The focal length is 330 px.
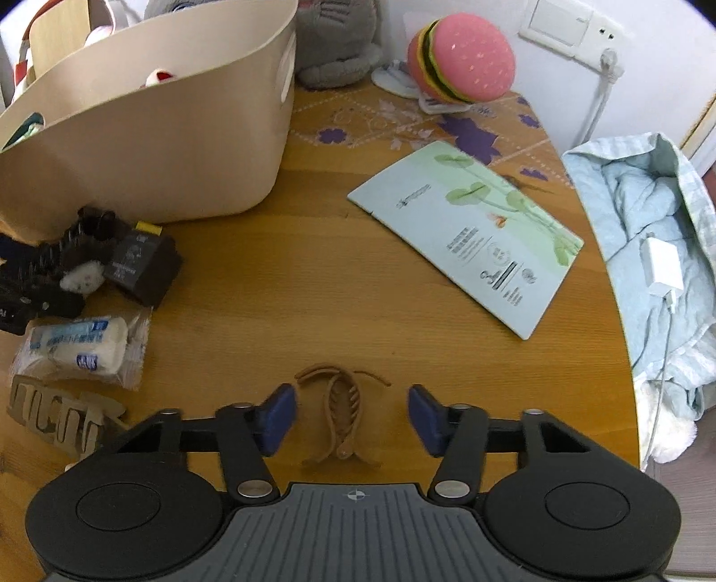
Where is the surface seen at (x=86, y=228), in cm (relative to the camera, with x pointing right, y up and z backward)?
(-17.1, 5.2, -15.3)

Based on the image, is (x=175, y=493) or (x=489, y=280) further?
(x=489, y=280)

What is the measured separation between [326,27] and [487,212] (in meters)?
0.245

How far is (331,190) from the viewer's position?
0.227 meters

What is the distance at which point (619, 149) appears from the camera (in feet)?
0.951

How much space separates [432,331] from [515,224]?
0.112m

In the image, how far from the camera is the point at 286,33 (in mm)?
149

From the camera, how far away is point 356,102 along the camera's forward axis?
0.284 m

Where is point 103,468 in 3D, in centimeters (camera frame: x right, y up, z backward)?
(-5.5, -3.5, -5.1)

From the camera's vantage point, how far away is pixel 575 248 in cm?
21.4

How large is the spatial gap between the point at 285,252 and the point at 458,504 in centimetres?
17.8

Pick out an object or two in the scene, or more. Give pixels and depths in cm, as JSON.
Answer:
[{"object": "burger toy", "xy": [465, 62], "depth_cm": 20.1}, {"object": "small brown hair clip", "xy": [341, 411], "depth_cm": 16.1}, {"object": "green leaflet", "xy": [465, 233], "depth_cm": 21.3}, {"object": "white wrapped packet", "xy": [75, 349], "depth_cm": 14.6}]

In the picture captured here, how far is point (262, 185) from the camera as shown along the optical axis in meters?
0.198

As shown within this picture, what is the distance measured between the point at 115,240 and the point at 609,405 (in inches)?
13.27

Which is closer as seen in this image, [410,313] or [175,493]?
[175,493]

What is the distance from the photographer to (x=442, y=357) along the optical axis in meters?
0.178

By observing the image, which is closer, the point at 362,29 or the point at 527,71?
the point at 362,29

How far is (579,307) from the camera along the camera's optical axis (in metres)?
0.195
